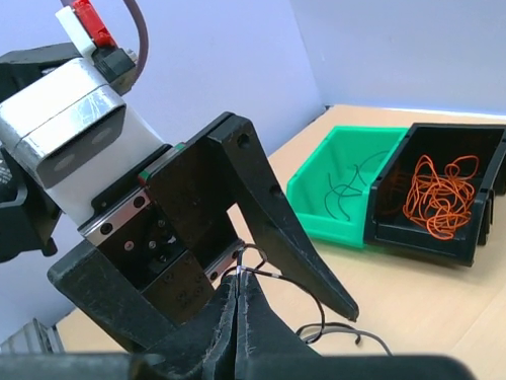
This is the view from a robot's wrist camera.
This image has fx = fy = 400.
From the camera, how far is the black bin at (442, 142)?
51 centimetres.

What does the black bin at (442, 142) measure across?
12 centimetres.

